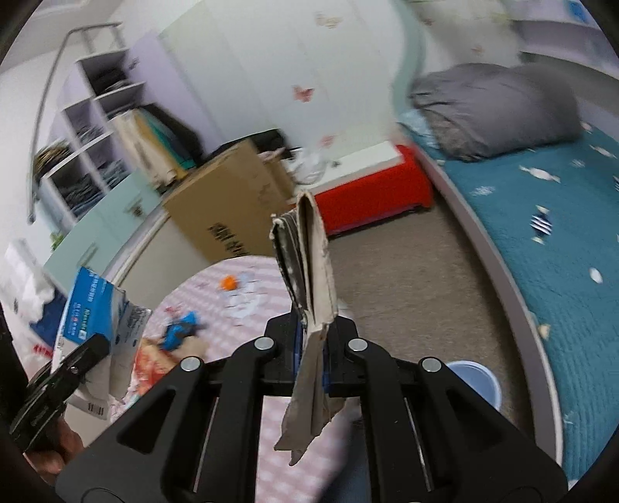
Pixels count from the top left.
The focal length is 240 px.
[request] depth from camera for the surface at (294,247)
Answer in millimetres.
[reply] 89 millimetres
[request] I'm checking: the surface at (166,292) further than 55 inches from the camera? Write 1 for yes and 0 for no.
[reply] 0
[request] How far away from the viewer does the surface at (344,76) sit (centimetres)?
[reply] 117.5 centimetres
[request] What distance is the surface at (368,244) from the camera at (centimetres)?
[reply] 137.7 centimetres
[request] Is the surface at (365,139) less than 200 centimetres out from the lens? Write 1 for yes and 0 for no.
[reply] 1
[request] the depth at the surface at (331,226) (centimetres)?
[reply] 144.3 centimetres
